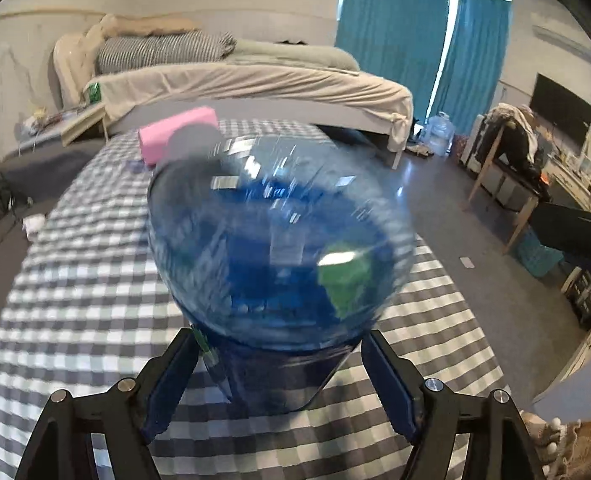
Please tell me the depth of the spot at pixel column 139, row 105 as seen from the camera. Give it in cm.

105 centimetres

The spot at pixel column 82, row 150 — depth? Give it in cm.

51 centimetres

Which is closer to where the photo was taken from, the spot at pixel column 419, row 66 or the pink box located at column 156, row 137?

The pink box located at column 156, row 137

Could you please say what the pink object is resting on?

The pink object is on the surface covered with a checkered cloth.

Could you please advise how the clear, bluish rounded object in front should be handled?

Grip it gently and evenly on both sides, as it looks smooth and may be slippery or breakable.

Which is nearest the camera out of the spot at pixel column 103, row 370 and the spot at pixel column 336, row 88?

The spot at pixel column 103, row 370

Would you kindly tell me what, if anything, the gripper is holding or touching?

Apparently nothing yet; a clear bluish object is between its jaws

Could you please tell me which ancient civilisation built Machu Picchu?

The Inca

